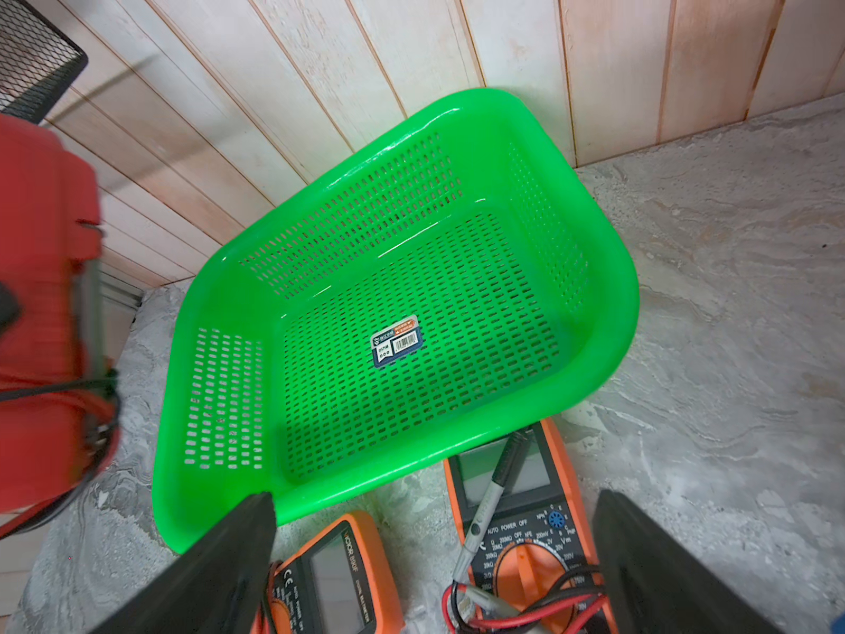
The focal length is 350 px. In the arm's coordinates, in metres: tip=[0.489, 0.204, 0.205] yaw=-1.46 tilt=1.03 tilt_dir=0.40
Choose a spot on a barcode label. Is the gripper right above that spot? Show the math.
Barcode label: pixel (397, 340)
Where the gripper would land: (543, 519)
Gap right in the image ≈ -0.129 m
Gap up in the image ≈ 0.144 m
Image right, in the arm's axes = (cos(yaw), sin(yaw)) = (cos(-1.46), sin(-1.46)) = (0.111, -0.994)
Image up, in the arm's axes = (-sin(yaw), cos(yaw)) = (0.994, 0.111)
Move = gap right × image right + gap up × image up = -0.129 × (0.111, -0.994) + 0.144 × (0.994, 0.111) = (0.129, 0.144) m
Target = tip + move = (0.489, 0.204) + (0.129, 0.144) = (0.618, 0.348) m
Distance to move = √(0.129² + 0.144²) = 0.193 m
Lined up (within 0.02 m)? 0.193 ≥ 0.02, so no
